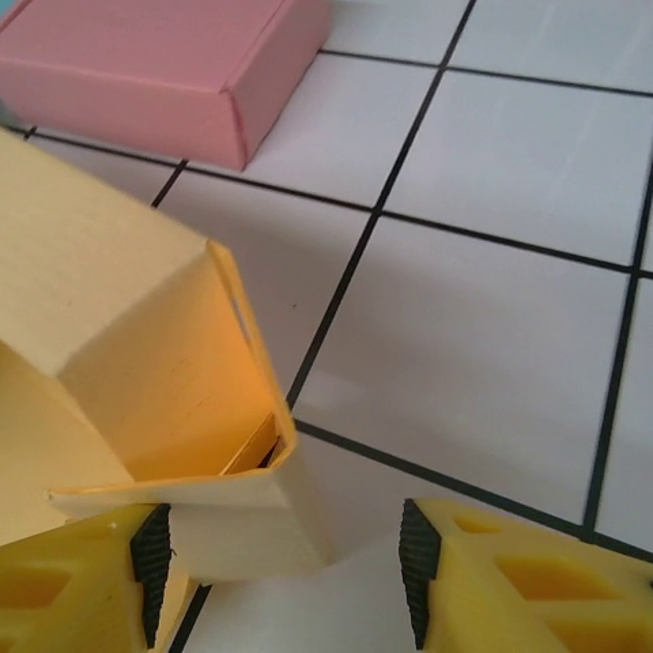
(1) Would cropping away the right half of this picture keep the part of the pink box near 180,78 in view?
A. yes B. no
Solution: A
(2) After mirroring the image left-to-right, is the paper box near 104,380 on the left or right side?
A. right B. left
Solution: A
